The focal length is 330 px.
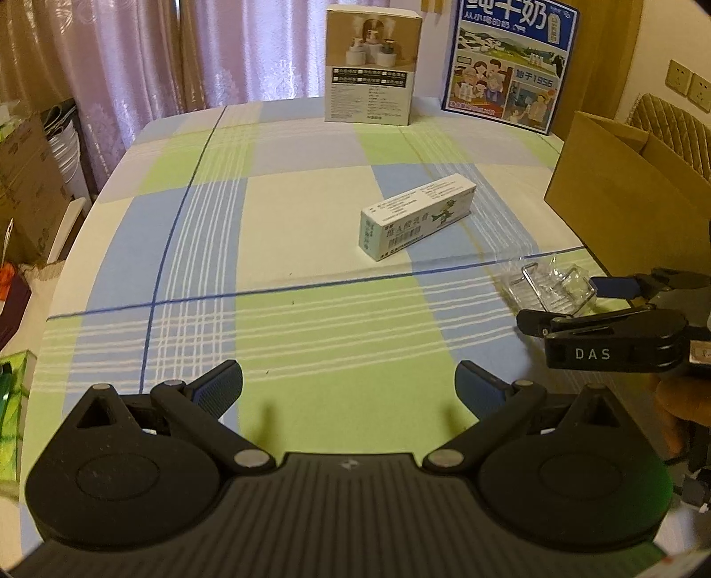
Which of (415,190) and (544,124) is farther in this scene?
(544,124)

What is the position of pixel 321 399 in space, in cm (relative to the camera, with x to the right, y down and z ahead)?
(-1.8, 6.7, 19.7)

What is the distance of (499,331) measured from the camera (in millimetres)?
233

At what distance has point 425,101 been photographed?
1.879 ft

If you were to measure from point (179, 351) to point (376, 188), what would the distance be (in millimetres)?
250

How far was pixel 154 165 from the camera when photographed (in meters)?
0.389

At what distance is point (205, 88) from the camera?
1.065 m

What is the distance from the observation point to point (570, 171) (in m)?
0.292

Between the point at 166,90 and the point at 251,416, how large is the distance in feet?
4.453

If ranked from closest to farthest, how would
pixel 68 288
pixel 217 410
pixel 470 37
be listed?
pixel 217 410 → pixel 68 288 → pixel 470 37

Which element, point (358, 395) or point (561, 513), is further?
point (358, 395)

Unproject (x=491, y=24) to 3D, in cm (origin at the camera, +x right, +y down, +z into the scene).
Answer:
(23.6, -44.3, 39.2)

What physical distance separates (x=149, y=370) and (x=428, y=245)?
0.809 feet

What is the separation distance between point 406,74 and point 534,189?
0.241m

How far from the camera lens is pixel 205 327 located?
0.227m

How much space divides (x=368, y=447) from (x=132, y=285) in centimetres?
23.2

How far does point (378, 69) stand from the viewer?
404 millimetres

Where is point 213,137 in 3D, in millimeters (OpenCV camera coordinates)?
(-205, -228, 439)

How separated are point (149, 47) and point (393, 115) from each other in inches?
43.22

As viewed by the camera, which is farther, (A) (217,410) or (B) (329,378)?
(B) (329,378)

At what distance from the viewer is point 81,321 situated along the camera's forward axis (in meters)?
0.221

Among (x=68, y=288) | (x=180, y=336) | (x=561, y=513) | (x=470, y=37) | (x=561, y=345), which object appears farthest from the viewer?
(x=470, y=37)

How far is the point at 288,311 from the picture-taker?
239 mm
